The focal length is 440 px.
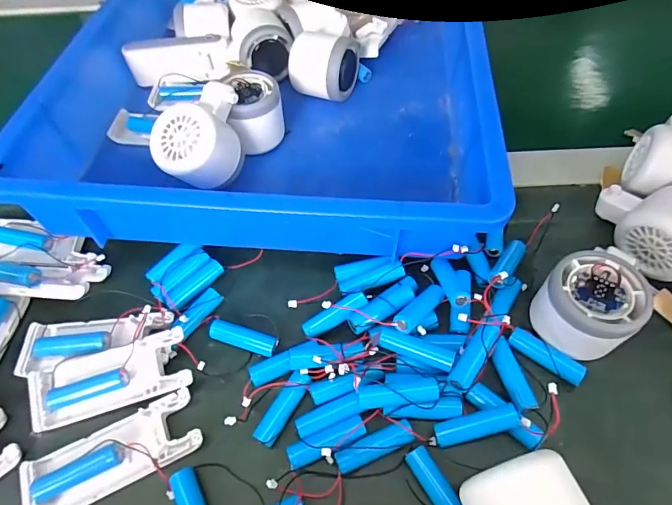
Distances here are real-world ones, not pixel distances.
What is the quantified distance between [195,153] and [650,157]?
351mm

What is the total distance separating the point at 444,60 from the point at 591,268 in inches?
11.59

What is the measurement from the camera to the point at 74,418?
29.0 cm

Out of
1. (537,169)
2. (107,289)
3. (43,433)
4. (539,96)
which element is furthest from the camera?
(539,96)

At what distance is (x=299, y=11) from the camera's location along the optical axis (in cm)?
44.0

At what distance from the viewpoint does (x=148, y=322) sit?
0.318m

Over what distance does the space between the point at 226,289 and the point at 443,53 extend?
13.85 inches

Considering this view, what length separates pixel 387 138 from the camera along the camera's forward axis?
1.357ft

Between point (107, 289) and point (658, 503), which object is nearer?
point (658, 503)

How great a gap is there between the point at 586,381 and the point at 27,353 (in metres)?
0.390

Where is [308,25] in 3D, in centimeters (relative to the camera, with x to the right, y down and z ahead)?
(-2.8, -22.8, 43.9)

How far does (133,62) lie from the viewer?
1.452ft

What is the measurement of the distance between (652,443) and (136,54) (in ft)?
1.765

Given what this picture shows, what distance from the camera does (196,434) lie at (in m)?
0.275

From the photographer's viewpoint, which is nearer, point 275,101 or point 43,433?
point 43,433

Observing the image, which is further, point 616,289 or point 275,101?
point 275,101

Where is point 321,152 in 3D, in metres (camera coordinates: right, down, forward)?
(-0.013, -0.093, 0.408)

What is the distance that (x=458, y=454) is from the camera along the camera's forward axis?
267 millimetres

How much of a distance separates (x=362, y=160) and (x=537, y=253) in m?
0.170

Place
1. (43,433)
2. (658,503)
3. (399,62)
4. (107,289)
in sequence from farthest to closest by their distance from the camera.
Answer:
(399,62)
(107,289)
(43,433)
(658,503)

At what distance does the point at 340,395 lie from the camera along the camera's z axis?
0.932ft

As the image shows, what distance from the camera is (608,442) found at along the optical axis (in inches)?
10.73

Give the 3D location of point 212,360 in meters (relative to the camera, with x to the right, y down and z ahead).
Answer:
(-0.089, 0.078, 0.313)
